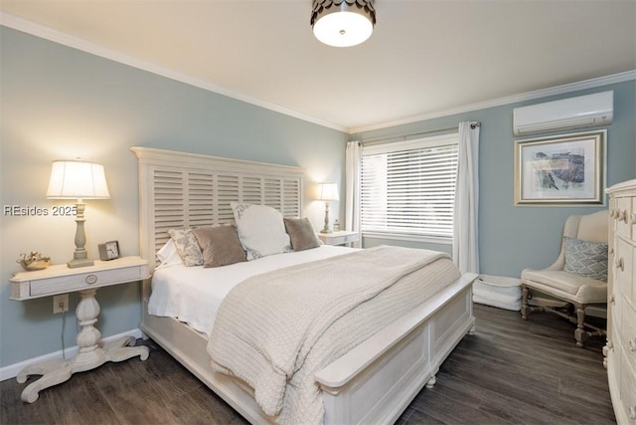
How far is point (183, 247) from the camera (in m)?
2.510
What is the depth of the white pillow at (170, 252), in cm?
260.4
